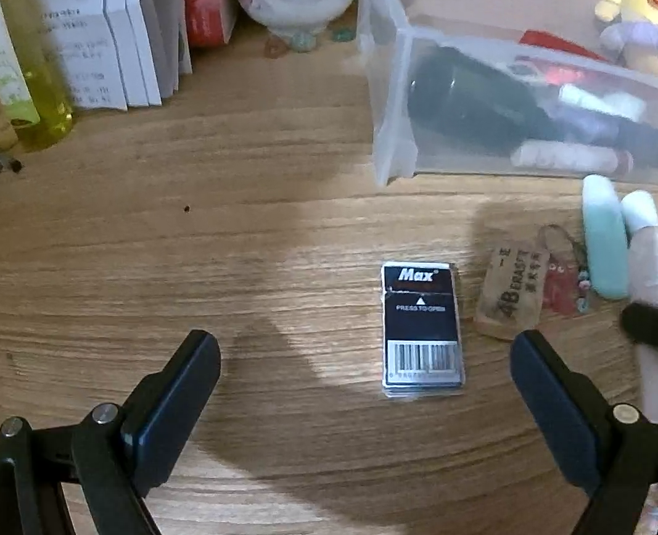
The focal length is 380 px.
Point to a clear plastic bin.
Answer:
(397,102)

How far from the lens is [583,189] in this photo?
164 mm

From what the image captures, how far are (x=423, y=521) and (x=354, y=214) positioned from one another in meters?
0.125

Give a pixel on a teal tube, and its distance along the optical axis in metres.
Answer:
[602, 244], 0.141 metres

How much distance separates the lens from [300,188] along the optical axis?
0.172m

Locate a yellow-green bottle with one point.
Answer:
[15, 15]

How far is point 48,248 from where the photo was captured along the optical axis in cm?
15.4

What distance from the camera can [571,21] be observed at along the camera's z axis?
0.216 m

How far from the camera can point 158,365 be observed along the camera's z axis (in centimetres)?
12.8

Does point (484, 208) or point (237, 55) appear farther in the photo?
point (237, 55)

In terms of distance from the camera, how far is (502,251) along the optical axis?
0.461 feet

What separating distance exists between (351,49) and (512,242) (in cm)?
18.6

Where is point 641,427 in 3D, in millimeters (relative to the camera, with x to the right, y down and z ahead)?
(63, 36, 54)

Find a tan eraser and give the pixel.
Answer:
[510, 294]

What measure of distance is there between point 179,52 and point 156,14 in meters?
0.046

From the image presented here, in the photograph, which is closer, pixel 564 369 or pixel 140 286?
pixel 564 369

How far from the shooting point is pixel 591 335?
0.129 meters

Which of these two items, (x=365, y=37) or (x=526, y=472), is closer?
(x=526, y=472)

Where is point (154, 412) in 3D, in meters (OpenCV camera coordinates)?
(-0.039, 0.033, 0.075)

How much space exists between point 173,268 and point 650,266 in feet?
0.694

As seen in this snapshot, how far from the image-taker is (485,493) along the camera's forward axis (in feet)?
0.336

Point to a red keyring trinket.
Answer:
(562, 276)
